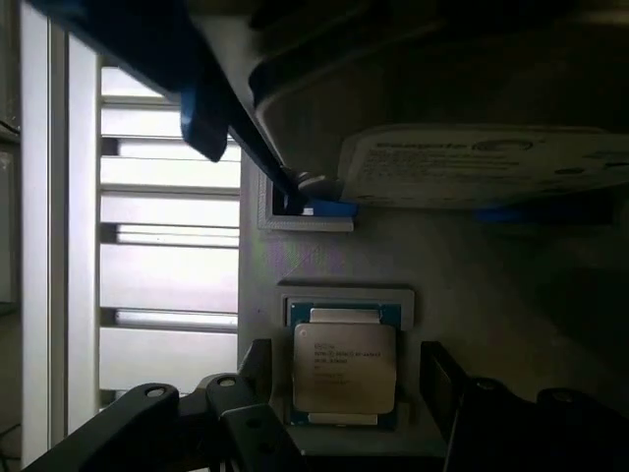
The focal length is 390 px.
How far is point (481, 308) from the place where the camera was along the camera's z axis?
0.552 feet

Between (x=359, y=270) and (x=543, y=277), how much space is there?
0.080 m

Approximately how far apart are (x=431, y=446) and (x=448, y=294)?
69 mm

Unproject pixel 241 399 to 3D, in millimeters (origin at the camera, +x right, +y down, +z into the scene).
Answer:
(-18, 39, 95)

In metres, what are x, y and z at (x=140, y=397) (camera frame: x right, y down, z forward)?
(-0.042, 0.038, 0.093)

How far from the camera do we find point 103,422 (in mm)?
82

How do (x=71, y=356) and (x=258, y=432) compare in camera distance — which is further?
(x=71, y=356)

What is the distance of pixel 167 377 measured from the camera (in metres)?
0.182

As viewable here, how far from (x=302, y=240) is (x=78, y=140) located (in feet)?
0.378

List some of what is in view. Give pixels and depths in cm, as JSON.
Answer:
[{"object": "cpu", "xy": [344, 366], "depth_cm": 15.8}]

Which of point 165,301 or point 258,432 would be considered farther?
point 165,301

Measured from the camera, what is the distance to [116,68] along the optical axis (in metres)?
0.176

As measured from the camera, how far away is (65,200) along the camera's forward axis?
0.182 m

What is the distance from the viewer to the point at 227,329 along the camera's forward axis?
18.0cm

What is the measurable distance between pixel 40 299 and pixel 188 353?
0.075 metres

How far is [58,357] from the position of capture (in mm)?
184

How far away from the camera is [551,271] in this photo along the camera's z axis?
166 millimetres

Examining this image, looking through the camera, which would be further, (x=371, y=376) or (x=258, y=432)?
(x=371, y=376)
